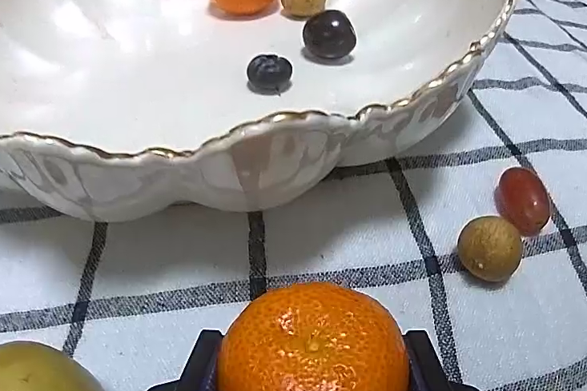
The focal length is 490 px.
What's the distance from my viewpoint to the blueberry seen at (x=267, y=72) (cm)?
22.1 cm
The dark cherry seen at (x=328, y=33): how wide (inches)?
1.0 in
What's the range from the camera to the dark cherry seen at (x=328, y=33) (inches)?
9.3 in
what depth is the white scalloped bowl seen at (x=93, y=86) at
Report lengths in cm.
23.9 cm
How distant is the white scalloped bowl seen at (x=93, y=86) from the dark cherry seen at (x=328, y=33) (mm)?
128 mm
